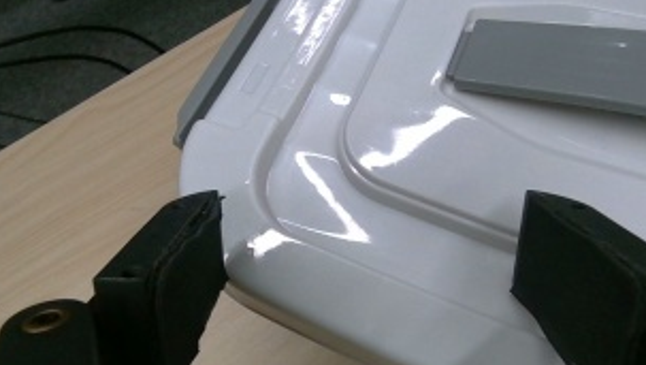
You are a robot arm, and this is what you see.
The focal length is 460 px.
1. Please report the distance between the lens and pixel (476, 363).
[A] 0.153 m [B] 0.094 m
B
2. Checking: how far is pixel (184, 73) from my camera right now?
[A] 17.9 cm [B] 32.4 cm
B
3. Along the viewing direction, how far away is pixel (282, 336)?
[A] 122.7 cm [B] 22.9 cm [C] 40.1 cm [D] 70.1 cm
B
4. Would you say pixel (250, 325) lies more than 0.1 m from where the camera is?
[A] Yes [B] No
A
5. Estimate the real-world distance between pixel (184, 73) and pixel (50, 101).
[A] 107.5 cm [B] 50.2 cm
A
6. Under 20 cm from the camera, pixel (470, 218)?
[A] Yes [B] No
A
